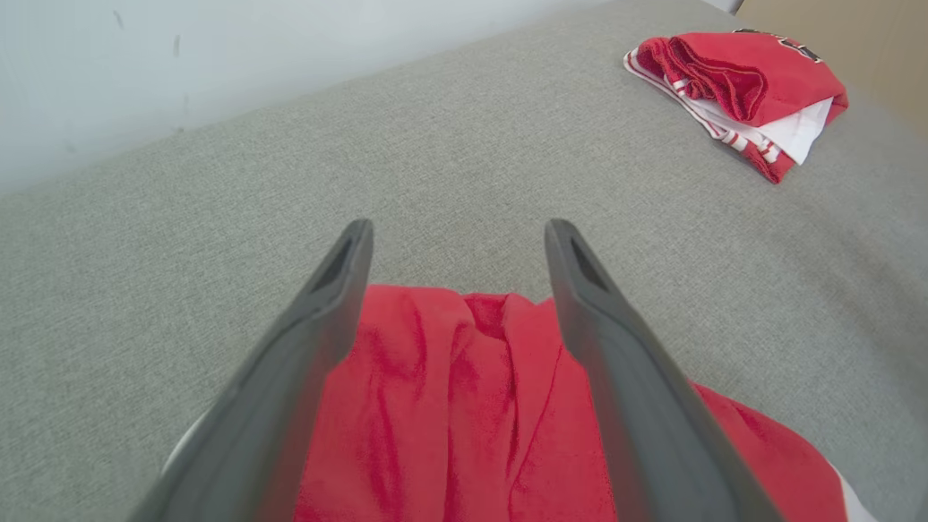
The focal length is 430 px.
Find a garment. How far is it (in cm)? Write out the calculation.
Pixel: (748, 80)
Edges: (686, 34), (816, 138)
Apparent size = sqrt((816 - 686)**2 + (138 - 34)**2) = 166 px
True size ~ 14.5 cm
Distance from the camera = focal length * true size / apparent size = 430 * 14.5 / 166 = 37.6 cm
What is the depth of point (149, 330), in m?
0.217
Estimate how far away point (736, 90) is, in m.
0.358
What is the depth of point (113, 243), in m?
0.247
